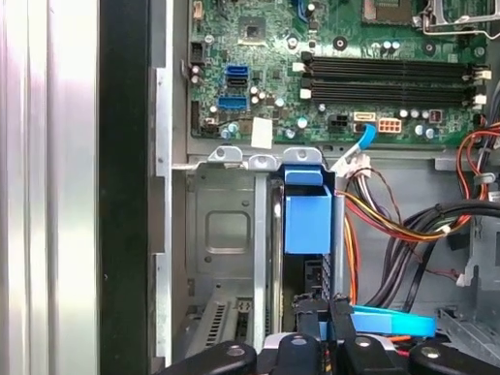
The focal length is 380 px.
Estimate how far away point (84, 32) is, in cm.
31.7
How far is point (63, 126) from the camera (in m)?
0.317
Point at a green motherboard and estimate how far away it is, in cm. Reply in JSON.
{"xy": [307, 42], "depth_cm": 31.1}
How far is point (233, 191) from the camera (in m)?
0.326
